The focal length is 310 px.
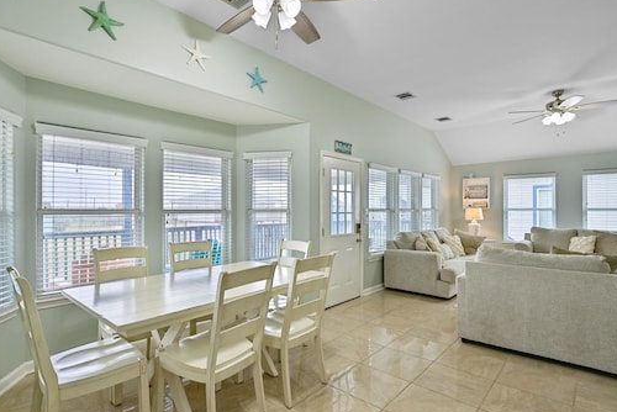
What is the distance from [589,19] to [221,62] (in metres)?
3.27

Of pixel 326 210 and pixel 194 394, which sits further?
pixel 326 210

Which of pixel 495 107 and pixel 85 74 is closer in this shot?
pixel 85 74

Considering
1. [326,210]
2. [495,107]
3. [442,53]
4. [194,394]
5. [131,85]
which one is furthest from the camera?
[495,107]

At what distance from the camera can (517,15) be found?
2833mm

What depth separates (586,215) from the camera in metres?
6.71

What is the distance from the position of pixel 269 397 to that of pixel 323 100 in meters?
3.43

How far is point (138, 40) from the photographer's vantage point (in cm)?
237

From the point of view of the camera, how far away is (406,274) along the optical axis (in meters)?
5.02

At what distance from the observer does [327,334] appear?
11.0 ft

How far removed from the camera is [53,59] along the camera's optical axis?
217cm

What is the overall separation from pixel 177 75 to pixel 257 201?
186cm

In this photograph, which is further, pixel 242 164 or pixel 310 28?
pixel 242 164

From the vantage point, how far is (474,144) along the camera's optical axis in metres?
7.21

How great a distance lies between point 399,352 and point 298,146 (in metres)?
2.54

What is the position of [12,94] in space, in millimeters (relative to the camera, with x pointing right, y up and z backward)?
(-2334, 878, -2275)

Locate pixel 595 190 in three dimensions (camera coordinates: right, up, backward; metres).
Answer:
(5.64, 0.30, -6.64)

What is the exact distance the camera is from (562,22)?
2.97 m

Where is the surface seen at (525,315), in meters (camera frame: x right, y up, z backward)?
(1.94, -0.99, -2.97)

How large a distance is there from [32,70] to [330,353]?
351 cm

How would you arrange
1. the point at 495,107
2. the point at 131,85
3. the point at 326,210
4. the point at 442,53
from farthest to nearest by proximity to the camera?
the point at 495,107
the point at 326,210
the point at 442,53
the point at 131,85

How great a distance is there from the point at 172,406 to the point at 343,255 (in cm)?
286

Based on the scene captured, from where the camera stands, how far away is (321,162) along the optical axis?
4.08 m
